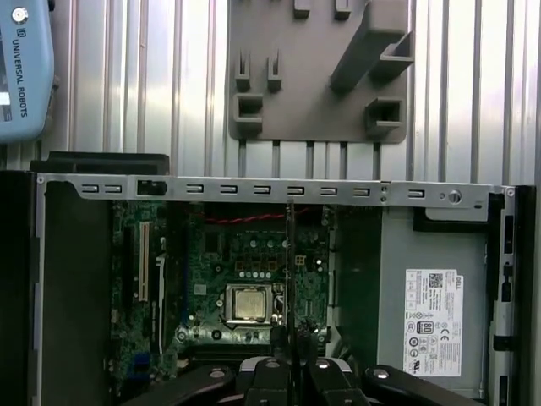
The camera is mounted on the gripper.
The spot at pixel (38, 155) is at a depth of 0.383 m.
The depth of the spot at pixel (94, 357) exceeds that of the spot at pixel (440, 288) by 0.098 m.
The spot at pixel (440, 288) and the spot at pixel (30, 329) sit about 0.286 m from each other.
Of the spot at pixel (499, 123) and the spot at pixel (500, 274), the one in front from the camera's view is the spot at pixel (500, 274).
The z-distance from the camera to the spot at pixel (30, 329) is 0.222 m.
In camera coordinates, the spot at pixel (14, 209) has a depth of 0.217 m.
